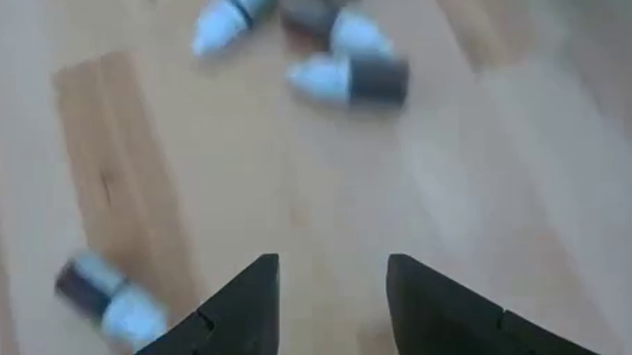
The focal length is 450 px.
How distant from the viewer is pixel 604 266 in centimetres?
17.3

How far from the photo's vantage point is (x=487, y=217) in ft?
0.590

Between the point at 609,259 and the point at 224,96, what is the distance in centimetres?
16.6

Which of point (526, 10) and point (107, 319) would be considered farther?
point (526, 10)

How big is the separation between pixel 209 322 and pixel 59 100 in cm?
17.3

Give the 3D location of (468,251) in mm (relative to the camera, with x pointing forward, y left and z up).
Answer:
(176, -58, -28)

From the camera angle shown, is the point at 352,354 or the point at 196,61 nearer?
the point at 352,354

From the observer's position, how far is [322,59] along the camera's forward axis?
188mm

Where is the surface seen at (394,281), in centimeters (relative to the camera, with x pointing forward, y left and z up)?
(10.0, -1.7, -2.3)

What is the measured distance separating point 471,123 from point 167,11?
0.481 ft

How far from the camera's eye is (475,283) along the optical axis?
17.2cm

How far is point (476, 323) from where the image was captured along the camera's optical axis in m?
0.071

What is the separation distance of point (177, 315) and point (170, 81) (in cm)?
10.2

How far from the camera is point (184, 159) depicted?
189 millimetres

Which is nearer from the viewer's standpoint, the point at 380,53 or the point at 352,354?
the point at 352,354

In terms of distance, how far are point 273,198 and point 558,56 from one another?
0.447ft

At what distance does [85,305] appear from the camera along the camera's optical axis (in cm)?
15.7

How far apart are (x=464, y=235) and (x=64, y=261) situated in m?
0.161

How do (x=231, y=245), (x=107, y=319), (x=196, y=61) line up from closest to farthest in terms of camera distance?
1. (x=107, y=319)
2. (x=231, y=245)
3. (x=196, y=61)

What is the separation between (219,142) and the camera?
191 millimetres

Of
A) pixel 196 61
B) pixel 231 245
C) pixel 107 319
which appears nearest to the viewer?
pixel 107 319

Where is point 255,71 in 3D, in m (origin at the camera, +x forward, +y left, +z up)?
(0.201, 0.027, 0.047)

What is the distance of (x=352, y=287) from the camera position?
0.567ft
